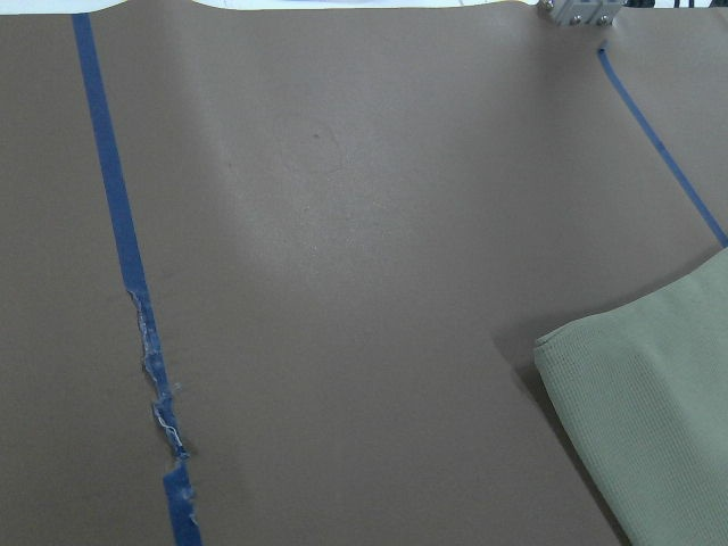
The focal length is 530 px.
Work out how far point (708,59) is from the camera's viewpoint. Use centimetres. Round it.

Approximately 50 centimetres.

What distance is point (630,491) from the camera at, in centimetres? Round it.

Approximately 28 centimetres.

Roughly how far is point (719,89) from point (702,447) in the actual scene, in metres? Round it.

Approximately 0.35 metres.

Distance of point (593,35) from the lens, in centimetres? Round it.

47 centimetres.

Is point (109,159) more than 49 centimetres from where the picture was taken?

No

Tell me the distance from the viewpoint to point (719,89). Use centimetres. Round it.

Its depth is about 48 centimetres.

